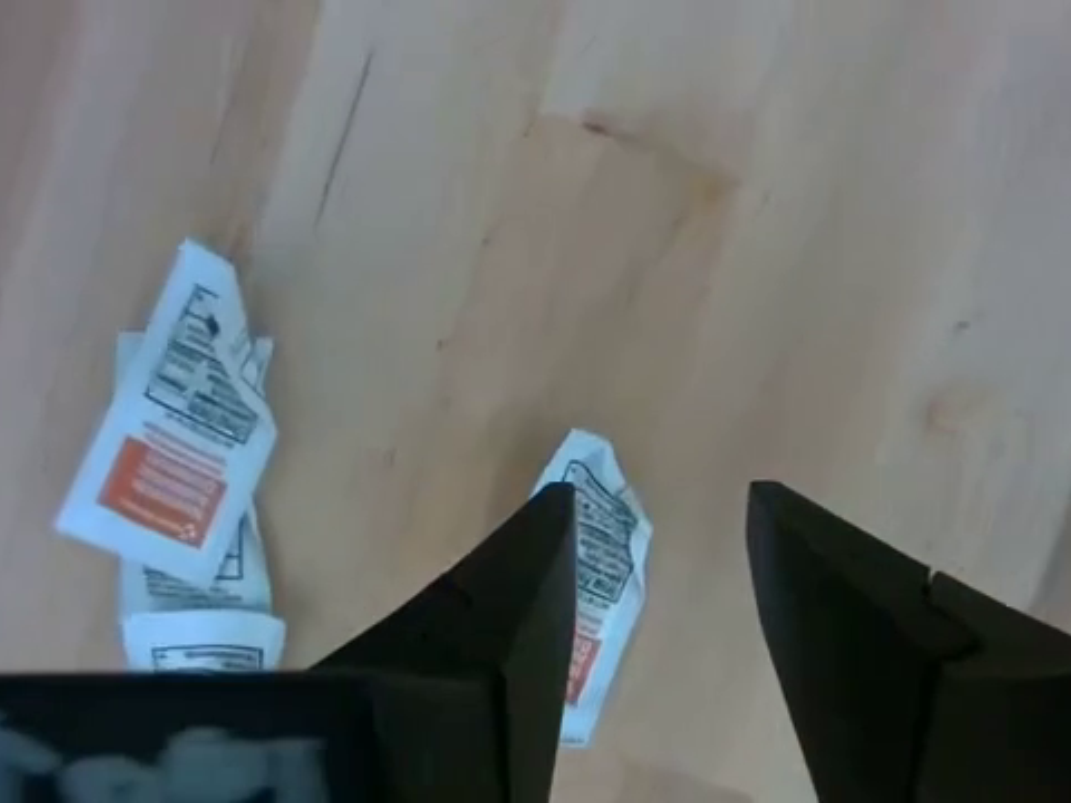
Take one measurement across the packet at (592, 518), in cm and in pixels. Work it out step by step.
Real size ≈ 5.3 cm
Opposite edges: (582, 430), (612, 683)
Apparent size = √((612 - 582)² + (683 - 430)²) = 255 px
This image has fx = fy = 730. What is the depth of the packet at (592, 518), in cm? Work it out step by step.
Distance from the camera = focal length · real size / apparent size = 730 · 5.3 / 255 = 15.2 cm
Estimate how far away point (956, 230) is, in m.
0.148
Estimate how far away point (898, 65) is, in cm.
14.6
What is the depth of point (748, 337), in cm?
14.9
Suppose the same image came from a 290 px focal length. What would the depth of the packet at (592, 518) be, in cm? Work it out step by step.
Distance from the camera = focal length · real size / apparent size = 290 · 5.3 / 255 = 6.0 cm
